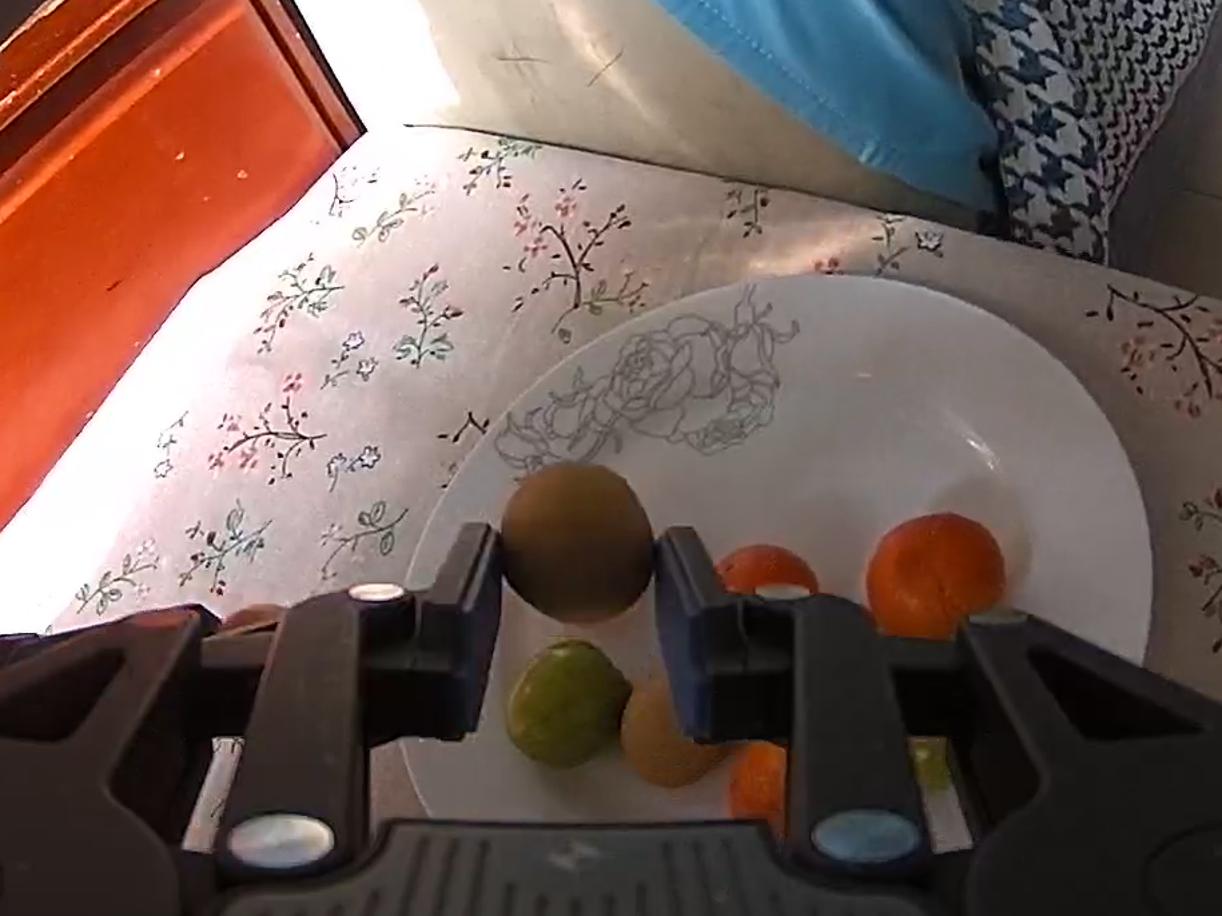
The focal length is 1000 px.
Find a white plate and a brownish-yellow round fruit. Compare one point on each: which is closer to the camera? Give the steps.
White plate: at (803, 415), depth ≈ 28.6 cm
Brownish-yellow round fruit: at (573, 524), depth ≈ 14.2 cm
Depths: 14.2 < 28.6
Closer to the camera: brownish-yellow round fruit
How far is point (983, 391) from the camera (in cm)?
25.8
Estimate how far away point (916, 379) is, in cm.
27.3
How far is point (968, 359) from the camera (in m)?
0.266
